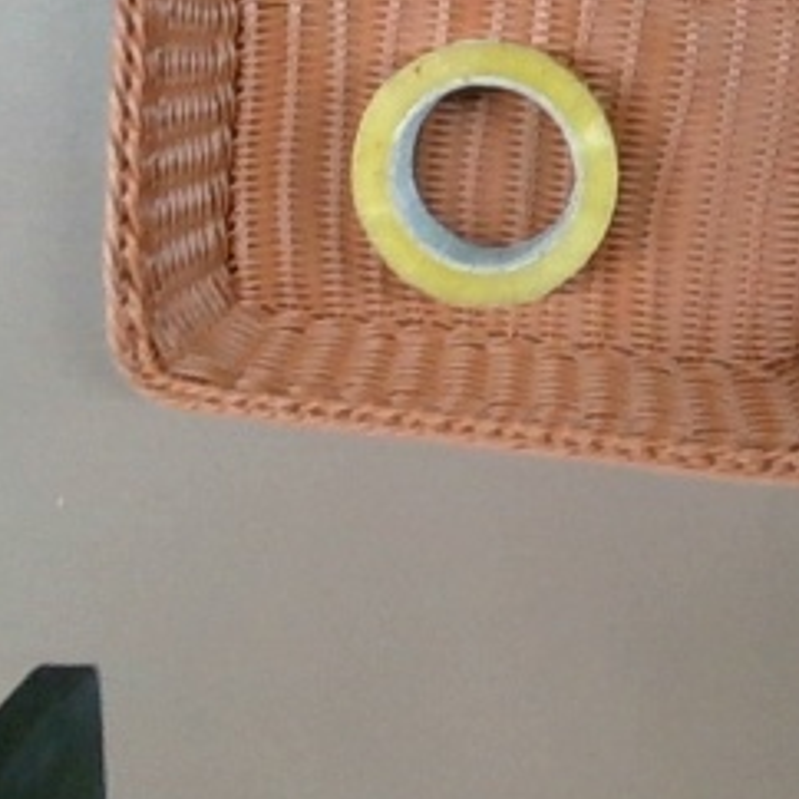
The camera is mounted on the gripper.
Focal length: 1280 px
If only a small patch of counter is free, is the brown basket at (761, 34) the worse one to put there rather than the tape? yes
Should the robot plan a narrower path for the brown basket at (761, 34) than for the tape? no
